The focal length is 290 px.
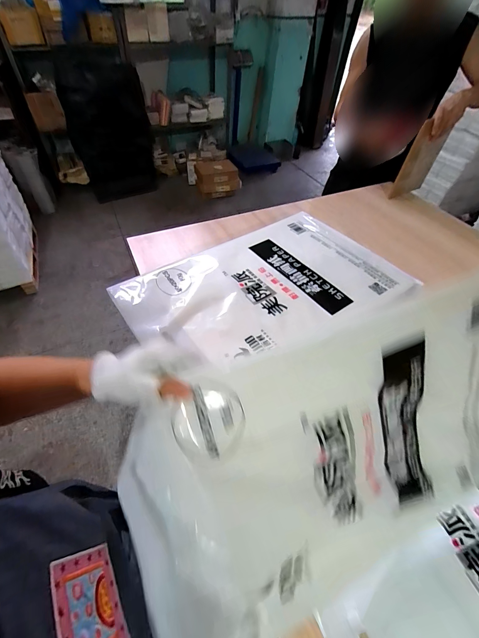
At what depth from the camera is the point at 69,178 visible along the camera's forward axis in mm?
2334

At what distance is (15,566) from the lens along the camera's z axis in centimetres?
19.7

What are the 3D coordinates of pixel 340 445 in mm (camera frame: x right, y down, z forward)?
(125, 157, 378)

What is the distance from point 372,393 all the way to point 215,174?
2.57 metres

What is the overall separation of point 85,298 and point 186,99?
5.869 feet

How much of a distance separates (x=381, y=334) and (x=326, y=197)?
98.2 cm

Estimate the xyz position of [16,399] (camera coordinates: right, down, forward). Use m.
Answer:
(-0.278, 0.099, 0.345)

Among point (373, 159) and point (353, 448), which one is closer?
point (353, 448)

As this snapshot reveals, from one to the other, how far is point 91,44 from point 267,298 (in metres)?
2.49

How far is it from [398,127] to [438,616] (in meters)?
1.58

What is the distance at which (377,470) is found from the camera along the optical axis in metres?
0.42

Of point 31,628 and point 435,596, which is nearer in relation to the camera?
point 31,628

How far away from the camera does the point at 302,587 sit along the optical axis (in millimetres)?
411

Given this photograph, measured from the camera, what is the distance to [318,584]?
413 millimetres

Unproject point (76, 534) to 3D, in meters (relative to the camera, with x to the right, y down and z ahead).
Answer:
(-0.150, 0.196, 0.262)

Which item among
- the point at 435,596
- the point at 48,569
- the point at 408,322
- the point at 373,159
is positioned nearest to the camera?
the point at 48,569

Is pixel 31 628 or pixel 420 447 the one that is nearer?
pixel 31 628

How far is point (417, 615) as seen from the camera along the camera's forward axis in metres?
0.45

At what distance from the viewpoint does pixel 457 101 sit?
97.7 centimetres

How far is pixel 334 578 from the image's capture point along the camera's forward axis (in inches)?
16.44

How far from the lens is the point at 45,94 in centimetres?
190.7

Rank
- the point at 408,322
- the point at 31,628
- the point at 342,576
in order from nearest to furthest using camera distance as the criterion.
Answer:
1. the point at 31,628
2. the point at 408,322
3. the point at 342,576

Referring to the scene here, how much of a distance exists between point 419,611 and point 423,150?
50.44 inches
